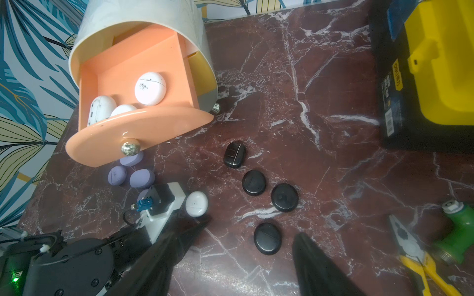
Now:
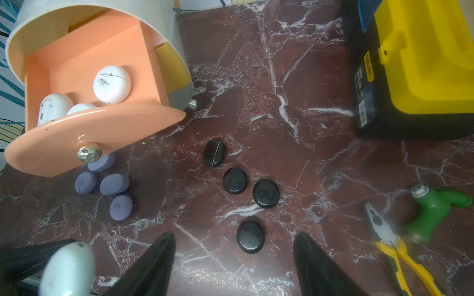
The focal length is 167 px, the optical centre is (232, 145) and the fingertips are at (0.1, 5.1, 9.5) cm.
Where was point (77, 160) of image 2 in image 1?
[120, 153]
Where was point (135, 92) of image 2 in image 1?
[169, 96]
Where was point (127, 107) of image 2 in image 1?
[165, 109]
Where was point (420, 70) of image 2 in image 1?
[453, 80]
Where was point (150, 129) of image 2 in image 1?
[182, 129]
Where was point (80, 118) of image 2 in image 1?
[128, 117]
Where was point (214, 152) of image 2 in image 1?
[234, 154]
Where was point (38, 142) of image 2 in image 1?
[94, 136]
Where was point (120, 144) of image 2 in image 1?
[155, 141]
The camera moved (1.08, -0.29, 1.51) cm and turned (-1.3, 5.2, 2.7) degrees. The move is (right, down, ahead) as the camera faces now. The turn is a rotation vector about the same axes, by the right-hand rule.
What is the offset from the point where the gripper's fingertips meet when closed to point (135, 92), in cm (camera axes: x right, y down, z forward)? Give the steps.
Same point in image 1: (169, 96)
Lens distortion: small
With the camera's turn undone = (169, 96) rotated by (1.3, -5.2, -2.7) degrees = (148, 93)
Disparity in x = 148 - 135 = 13 px
Pixels from centre = 148 - 232 = -84 px
Depth = (focal length * move right - pixels from centre * move ahead) / disparity = (167 * 1.08 - (-84) * 1.51) / 13 = (180.36 - (-126.84)) / 13 = 307.2 / 13 = 23.6 cm
Right of the camera: about -13.8 cm
Down from the camera: about -7.0 cm
Offset = (right, down, depth) - fingertips = (-13.8, -7.0, 23.6) - (0.1, 5.1, 9.5) = (-13.9, -12.1, 14.1) cm
If I closed now, would that point be between the fingertips? no
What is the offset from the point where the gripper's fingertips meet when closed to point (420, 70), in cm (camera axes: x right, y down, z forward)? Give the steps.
Same point in image 1: (453, 80)
Lens distortion: small
With the camera's turn undone = (453, 80) rotated by (1.3, -5.2, -2.7) degrees = (414, 74)
Disparity in x = 414 - 420 = -6 px, too small to triangulate
Estimated depth: about 16.9 cm
Right of the camera: about 19.1 cm
Down from the camera: about -7.1 cm
Offset = (right, down, depth) - fingertips = (19.1, -7.1, 16.9) - (0.1, 5.1, 9.5) = (19.0, -12.2, 7.4) cm
If I closed now, would that point be between the fingertips? no
